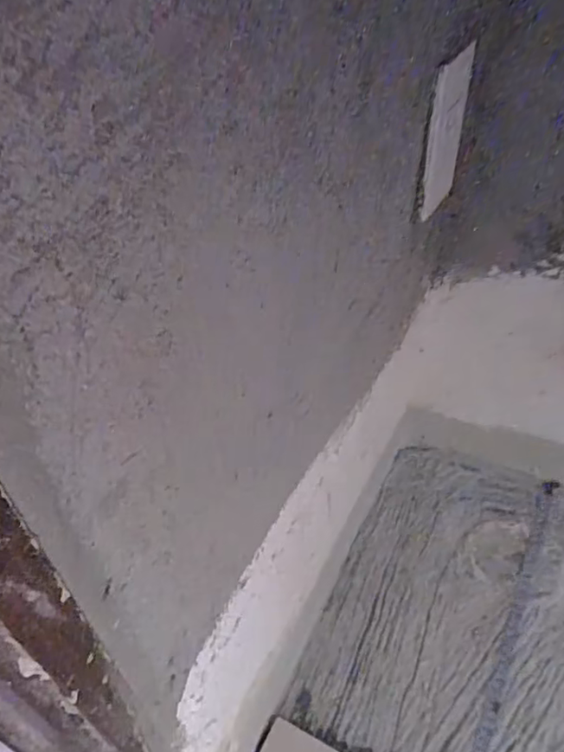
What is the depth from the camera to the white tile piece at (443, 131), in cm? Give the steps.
Edges: (458, 55), (430, 216)
Actual span across the view ~ 12.7 cm
Span in pixels = sqrt((458 - 430)**2 + (216 - 55)**2) = 163 px
Focal length ~ 590 px
Depth = focal length * actual span / span in pixels = 590 * 12.7 / 163 = 46.0 cm
